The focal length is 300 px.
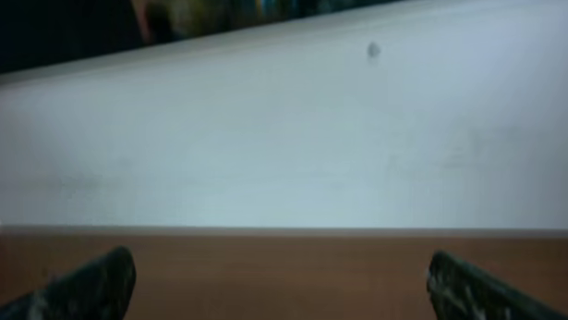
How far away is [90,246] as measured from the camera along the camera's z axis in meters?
0.70

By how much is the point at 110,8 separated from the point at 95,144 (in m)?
0.28

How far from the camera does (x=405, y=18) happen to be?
445mm

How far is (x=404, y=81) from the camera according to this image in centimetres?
47.3

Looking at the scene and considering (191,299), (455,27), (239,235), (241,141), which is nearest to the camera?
(455,27)

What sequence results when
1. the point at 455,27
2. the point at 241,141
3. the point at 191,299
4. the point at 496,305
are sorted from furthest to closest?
the point at 241,141
the point at 191,299
the point at 455,27
the point at 496,305

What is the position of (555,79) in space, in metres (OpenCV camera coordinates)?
(0.390, -0.116, 0.429)

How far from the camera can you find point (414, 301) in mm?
438

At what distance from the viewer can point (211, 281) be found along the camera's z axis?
0.54m

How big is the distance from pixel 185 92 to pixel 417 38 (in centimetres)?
40.6

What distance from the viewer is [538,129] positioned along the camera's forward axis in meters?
0.46

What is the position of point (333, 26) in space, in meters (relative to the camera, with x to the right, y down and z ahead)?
(0.079, -0.210, 0.470)

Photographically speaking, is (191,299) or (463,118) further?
(191,299)

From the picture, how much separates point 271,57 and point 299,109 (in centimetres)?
9.9

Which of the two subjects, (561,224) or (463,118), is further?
(561,224)

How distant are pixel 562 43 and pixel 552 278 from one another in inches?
13.15

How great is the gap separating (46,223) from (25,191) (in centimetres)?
9.9

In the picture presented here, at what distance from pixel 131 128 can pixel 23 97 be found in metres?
0.27

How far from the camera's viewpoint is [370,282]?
0.48 m

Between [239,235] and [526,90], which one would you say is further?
[239,235]

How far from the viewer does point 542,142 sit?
0.47 m

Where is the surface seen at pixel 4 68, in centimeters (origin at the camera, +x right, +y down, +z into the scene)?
(-66.3, -21.6, 70.1)

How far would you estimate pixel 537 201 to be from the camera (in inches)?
19.77
